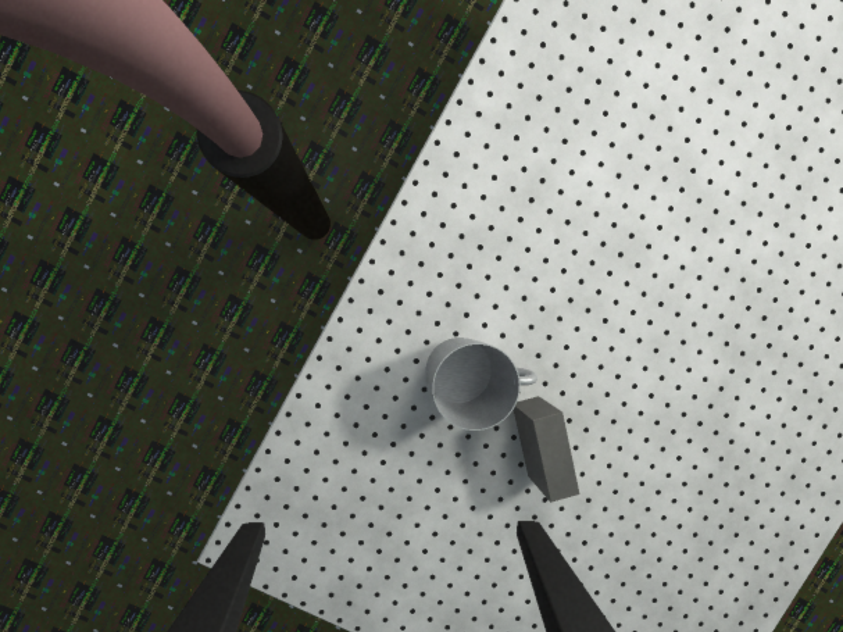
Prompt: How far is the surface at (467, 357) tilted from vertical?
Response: 90 degrees.

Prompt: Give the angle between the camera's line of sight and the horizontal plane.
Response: 82 degrees.

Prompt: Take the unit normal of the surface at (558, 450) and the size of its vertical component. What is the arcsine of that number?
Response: 90 degrees.

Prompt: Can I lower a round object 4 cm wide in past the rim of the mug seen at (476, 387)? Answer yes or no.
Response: Yes.

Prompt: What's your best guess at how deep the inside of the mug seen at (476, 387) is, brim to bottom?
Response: 9 cm.

